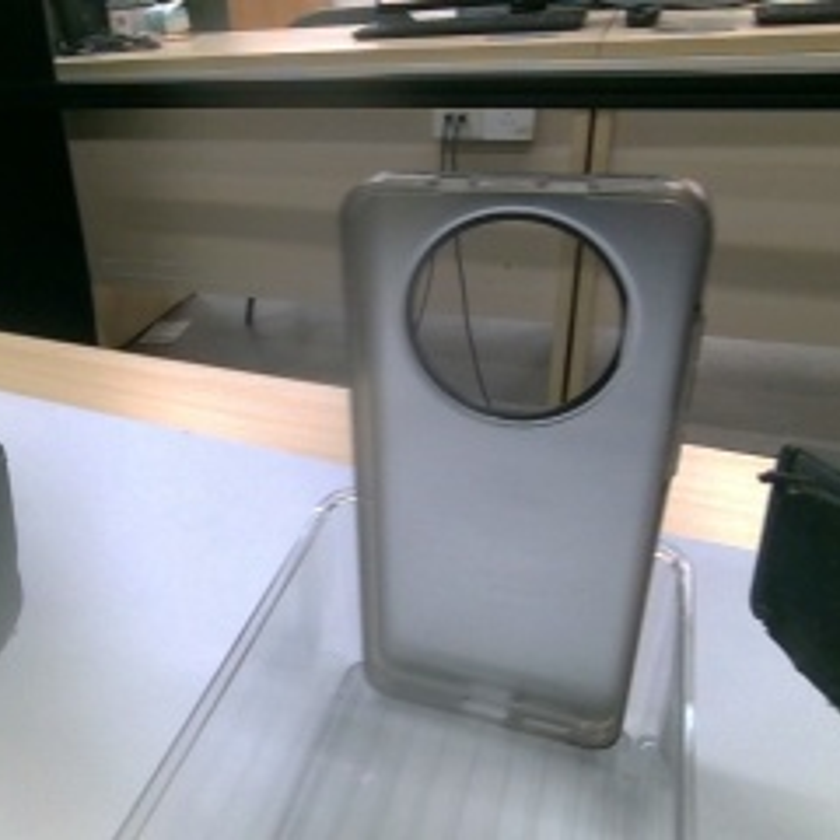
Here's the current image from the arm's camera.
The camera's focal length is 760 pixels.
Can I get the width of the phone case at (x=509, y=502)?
about 7.9 centimetres
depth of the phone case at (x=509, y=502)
about 20.1 centimetres
